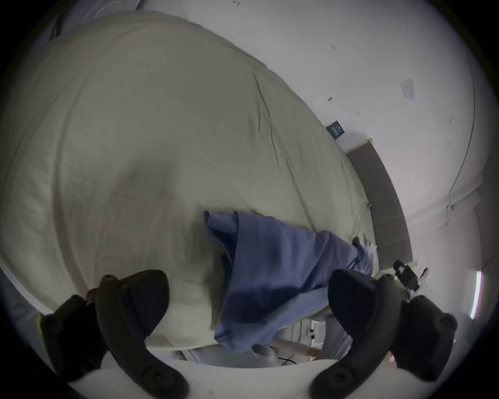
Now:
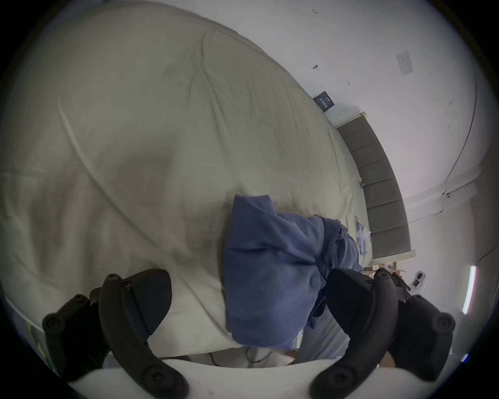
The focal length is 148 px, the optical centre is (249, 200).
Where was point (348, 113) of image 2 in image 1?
[356, 140]
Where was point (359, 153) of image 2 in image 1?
[367, 177]
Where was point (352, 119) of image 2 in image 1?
[360, 146]
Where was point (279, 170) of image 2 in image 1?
[320, 209]
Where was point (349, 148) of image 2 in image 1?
[358, 173]
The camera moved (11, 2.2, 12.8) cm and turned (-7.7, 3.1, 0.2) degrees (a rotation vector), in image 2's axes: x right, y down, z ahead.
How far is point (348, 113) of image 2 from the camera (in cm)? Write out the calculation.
Match in image 1: (356, 140)
Lens distortion: too large to triangulate
Depth ≈ 102.3 cm
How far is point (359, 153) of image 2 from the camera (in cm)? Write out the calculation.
Match in image 1: (367, 177)
Lens distortion: too large to triangulate
Depth ≈ 86.2 cm
